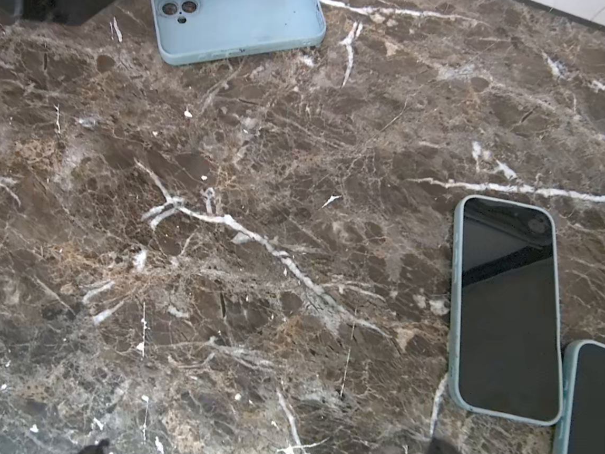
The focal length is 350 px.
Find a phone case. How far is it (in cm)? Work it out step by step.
Pixel: (219, 18)
Opposite edges: (155, 25), (319, 2)
Apparent size = √((319 - 155)² + (25 - 2)²) = 166 px
Real size ≈ 15.2 cm
Depth = focal length · real size / apparent size = 350 · 15.2 / 166 = 32.0 cm
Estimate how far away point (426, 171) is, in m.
0.292
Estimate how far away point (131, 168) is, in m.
0.277
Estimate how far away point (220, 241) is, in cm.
26.5
